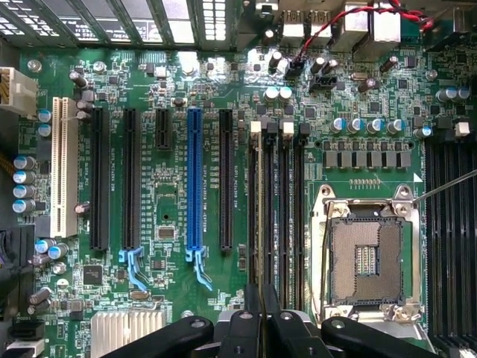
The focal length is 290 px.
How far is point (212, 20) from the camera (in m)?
0.167
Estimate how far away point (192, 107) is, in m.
0.200
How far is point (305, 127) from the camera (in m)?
0.184
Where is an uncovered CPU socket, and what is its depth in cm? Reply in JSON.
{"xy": [368, 257], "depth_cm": 20.1}
